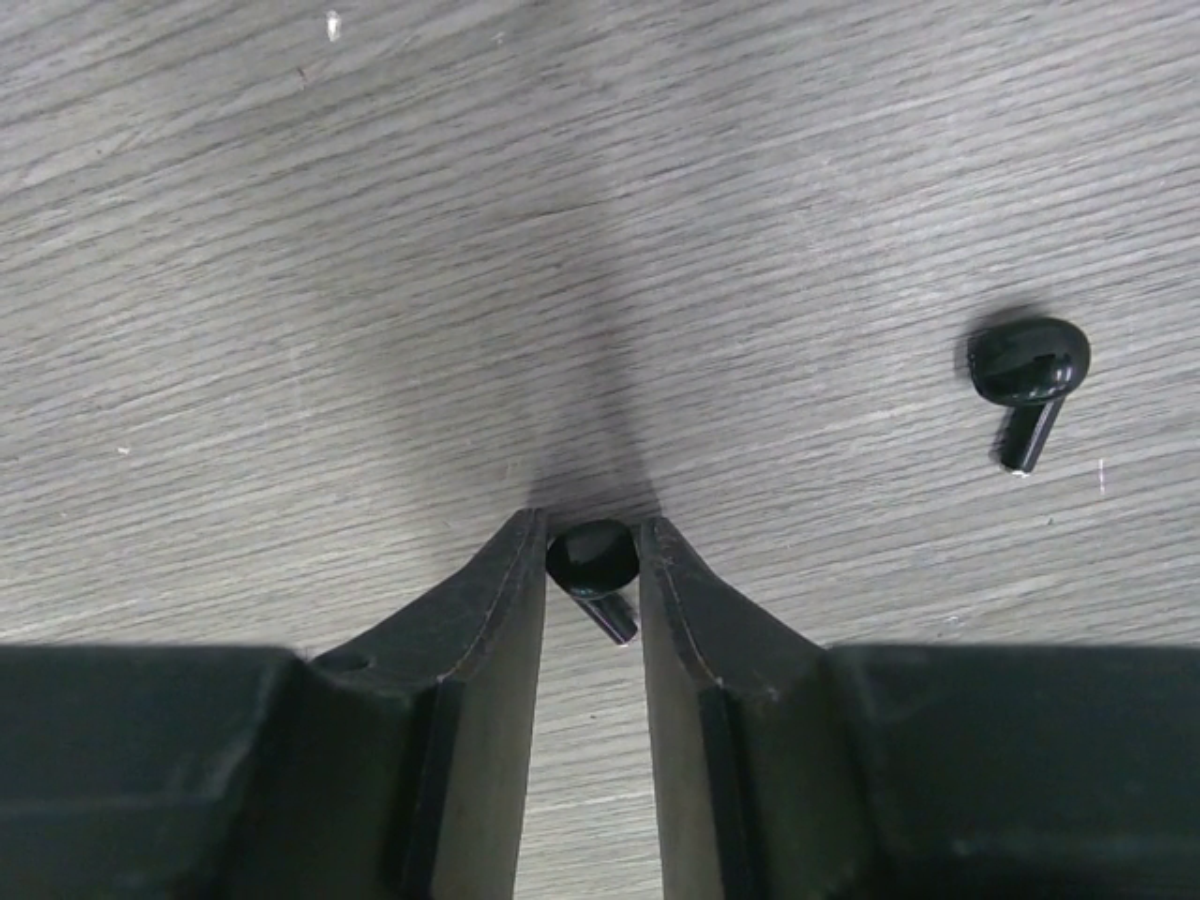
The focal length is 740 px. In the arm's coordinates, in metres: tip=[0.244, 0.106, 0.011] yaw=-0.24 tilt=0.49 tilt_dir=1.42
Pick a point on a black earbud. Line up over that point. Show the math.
Black earbud: at (1026, 364)
Spot straight below the gripper: (589, 537)
Gap right in the picture ~ 0.075 m
Gap up in the picture ~ 0.040 m
Picture right, in the arm's axes = (cos(yaw), sin(yaw)) = (cos(-0.24), sin(-0.24)) = (0.971, -0.238)
Picture up, in the arm's axes = (-sin(yaw), cos(yaw)) = (0.238, 0.971)
Move = gap right * picture right + gap up * picture up = 0.075 * (0.971, -0.238) + 0.040 * (0.238, 0.971) = (0.082, 0.021) m
Target = tip + move = (0.244, 0.106) + (0.082, 0.021) = (0.326, 0.127) m
Distance to move = sqrt(0.082**2 + 0.021**2) = 0.085 m
Already lined up (within 0.02 m)? 0.085 >= 0.02, so no
